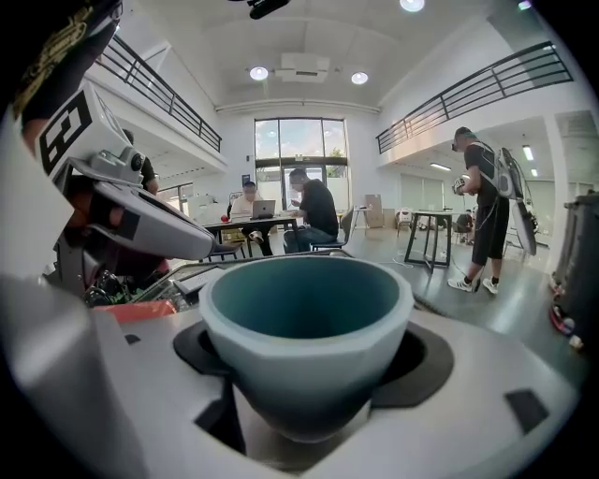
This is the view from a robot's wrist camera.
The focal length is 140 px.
Next: the spot at [421, 249] or the spot at [220, 149], which is closer to the camera?
[1] the spot at [421, 249]
[2] the spot at [220, 149]
1
camera to the spot at [190, 183] distance pls
[1] 4.5 meters
[2] 2.6 meters
1
Estimate depth: the spot at [393, 160].
[1] 4.0 meters
[2] 1.9 meters
[3] 17.9 meters
[4] 8.4 meters
1
Give me the depth of the spot at [390, 164].
[1] 4.4 meters
[2] 6.2 meters
1
the depth at the spot at [383, 125]?
[1] 1.1 meters
[2] 4.2 meters
[3] 2.1 meters
2
